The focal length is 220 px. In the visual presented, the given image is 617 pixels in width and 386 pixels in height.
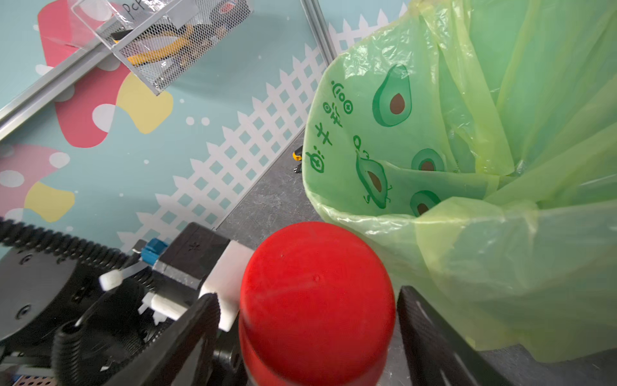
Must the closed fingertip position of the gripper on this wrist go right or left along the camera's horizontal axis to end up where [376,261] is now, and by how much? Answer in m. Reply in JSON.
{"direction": "right", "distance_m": 0.032}

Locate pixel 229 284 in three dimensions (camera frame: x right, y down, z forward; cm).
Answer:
(-3.7, 4.5, 10.8)

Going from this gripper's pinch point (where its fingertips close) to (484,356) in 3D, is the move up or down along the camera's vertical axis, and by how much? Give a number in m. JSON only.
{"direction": "down", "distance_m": 0.127}

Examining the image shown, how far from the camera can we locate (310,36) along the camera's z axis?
692 mm

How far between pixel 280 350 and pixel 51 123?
2.013 feet

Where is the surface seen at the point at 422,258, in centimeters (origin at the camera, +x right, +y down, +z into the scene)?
(5.9, 3.3, 10.7)

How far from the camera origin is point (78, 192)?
47.2cm

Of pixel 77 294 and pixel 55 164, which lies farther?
pixel 55 164

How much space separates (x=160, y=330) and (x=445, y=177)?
30.7cm

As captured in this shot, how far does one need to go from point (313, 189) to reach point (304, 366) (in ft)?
0.30

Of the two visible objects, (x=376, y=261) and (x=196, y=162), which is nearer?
(x=376, y=261)

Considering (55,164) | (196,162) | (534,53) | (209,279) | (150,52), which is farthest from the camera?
(196,162)

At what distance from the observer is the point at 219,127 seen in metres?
0.61

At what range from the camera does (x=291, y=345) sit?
74 mm

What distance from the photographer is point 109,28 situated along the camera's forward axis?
38.9 cm

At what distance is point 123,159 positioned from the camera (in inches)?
19.76

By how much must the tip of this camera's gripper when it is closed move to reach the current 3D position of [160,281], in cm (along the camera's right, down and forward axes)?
(-7.4, -0.6, 1.5)

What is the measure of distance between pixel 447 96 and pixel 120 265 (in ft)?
1.03

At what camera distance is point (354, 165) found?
8.56 inches

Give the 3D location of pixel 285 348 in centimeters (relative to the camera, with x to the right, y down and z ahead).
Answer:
(-0.6, 5.2, 7.4)

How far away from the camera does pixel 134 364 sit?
0.06 m

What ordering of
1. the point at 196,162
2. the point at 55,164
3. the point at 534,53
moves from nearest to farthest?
the point at 534,53 → the point at 55,164 → the point at 196,162

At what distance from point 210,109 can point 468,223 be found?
0.62 m

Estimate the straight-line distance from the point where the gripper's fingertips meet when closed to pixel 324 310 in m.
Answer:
0.02

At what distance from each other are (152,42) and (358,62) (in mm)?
346

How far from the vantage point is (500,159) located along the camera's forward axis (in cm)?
24.5

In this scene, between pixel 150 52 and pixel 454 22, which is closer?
pixel 454 22
